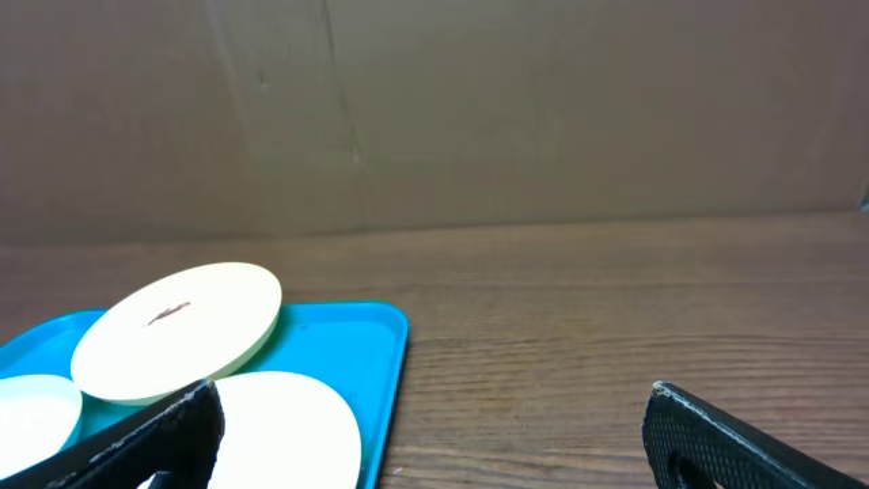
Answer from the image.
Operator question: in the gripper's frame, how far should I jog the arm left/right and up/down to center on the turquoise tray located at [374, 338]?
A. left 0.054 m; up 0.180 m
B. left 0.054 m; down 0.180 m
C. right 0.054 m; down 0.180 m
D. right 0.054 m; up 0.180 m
B
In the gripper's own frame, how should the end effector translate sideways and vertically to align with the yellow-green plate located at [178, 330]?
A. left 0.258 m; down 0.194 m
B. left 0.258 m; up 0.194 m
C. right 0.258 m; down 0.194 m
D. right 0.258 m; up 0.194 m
A
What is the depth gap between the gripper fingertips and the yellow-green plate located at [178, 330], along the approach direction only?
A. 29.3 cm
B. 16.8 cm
A
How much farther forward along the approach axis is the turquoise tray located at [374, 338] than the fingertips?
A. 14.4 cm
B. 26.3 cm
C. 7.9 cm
B
